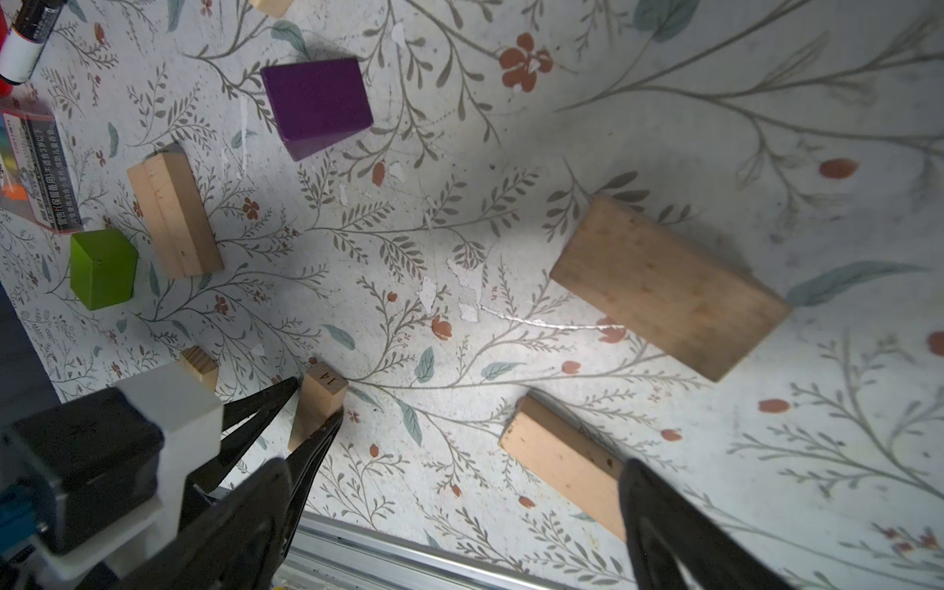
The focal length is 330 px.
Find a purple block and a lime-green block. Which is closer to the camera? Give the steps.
Purple block: at (316, 102), depth ≈ 14.9 cm
Lime-green block: at (102, 269), depth ≈ 27.0 cm
Compare the depths: 14.9 < 27.0
Closer: purple block
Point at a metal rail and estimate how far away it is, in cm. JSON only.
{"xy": [409, 556], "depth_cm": 24.3}
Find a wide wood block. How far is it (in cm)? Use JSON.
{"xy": [664, 286], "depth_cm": 10.2}
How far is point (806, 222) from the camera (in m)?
0.106
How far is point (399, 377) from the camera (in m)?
0.198
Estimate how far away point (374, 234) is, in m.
0.177
